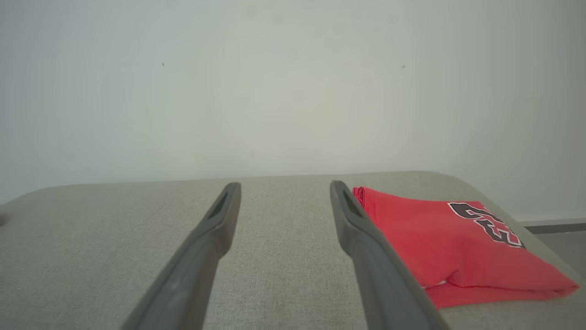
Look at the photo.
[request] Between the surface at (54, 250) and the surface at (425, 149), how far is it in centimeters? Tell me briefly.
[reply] It's about 79.3 cm.
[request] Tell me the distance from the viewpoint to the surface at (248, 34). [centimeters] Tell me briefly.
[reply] Looks like 50.9 cm.
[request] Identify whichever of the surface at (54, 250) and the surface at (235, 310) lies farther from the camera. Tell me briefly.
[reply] The surface at (54, 250) is the more distant one.
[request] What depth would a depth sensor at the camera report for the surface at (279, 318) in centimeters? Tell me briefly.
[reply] 22.1 cm or so.
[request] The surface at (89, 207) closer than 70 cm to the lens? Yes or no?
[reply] yes
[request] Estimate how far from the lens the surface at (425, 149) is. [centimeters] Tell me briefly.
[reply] It's about 61.2 cm away.
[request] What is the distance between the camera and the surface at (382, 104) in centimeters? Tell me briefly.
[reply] Approximately 56.4 cm.
